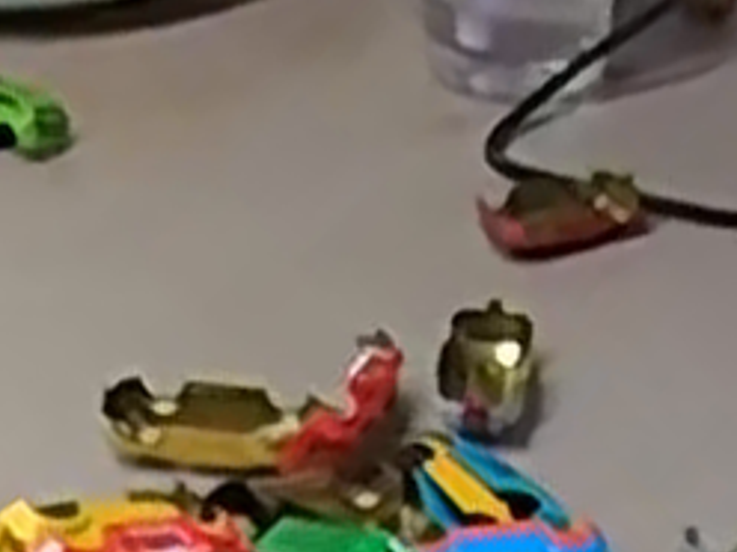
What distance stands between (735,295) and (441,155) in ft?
0.506

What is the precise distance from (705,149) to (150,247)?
22.1 cm

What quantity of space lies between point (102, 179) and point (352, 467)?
0.821 feet

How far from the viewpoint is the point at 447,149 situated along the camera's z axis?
866mm

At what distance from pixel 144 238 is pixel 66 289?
45mm

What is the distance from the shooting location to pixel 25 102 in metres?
0.851

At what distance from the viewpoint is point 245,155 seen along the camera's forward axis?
0.855 m

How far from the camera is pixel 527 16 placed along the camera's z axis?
0.919 meters

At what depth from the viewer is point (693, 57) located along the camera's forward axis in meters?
0.956

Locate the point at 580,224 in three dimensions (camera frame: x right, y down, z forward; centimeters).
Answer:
(7.8, -1.9, 81.1)

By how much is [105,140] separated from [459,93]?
14.6cm

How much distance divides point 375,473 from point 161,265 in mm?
183

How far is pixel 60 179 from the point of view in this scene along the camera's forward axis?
85.5cm

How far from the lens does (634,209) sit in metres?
0.811

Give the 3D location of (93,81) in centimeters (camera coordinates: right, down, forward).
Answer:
(-11.0, -7.9, 90.8)

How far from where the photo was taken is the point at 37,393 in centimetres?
70.4

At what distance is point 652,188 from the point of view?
826 mm

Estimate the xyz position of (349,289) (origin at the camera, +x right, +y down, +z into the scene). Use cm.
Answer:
(-0.6, 0.5, 77.4)
